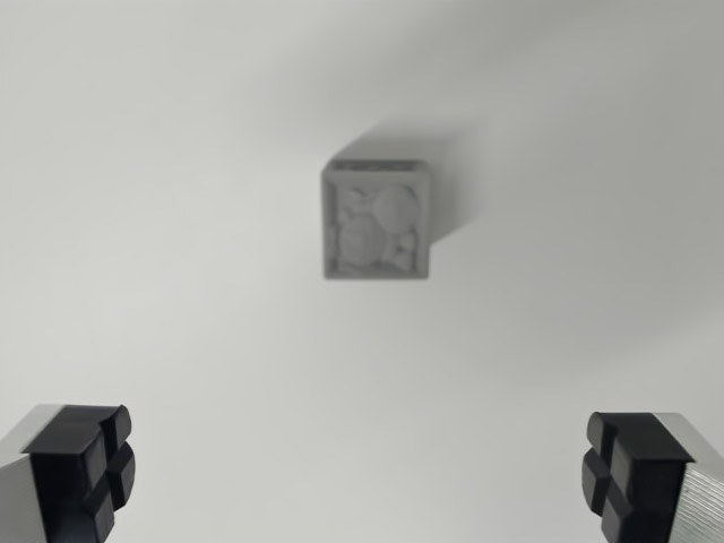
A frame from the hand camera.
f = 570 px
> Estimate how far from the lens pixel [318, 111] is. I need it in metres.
Depth: 0.310 metres.
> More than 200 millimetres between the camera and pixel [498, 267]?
yes
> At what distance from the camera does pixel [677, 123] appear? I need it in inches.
Maybe 12.3 inches.
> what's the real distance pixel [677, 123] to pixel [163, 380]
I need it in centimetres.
Best guess: 33.3 centimetres.
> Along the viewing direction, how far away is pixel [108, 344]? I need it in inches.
13.9 inches.
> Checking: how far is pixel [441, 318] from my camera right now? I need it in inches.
About 13.6 inches from the camera.
